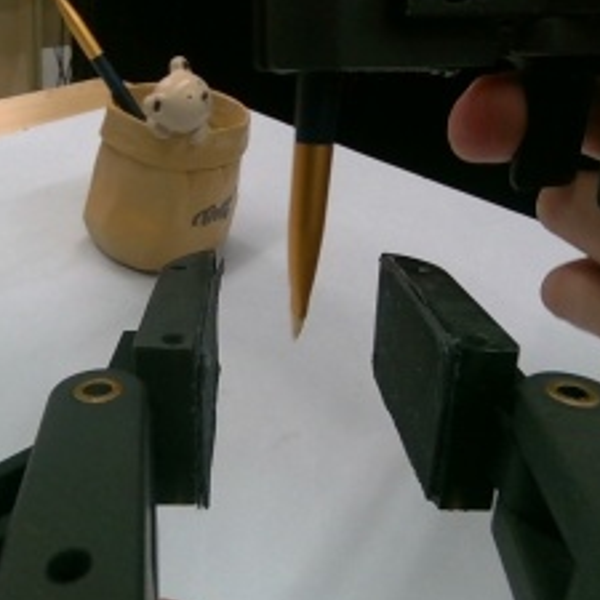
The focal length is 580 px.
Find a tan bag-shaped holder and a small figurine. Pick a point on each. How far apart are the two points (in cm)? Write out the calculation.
Tan bag-shaped holder: at (158, 209), depth ≈ 28.4 cm
Small figurine: at (180, 102), depth ≈ 25.0 cm
Difference across the image ≈ 4.4 cm
Depth difference = 28.4 - 25.0 = 3.4 cm
Total distance = sqrt(difference across the image^2 + depth difference^2) = sqrt(4.4^2 + 3.4^2) = 5.6 cm
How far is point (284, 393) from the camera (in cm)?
25.3
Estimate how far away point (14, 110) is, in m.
0.501
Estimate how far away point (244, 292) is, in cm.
30.9
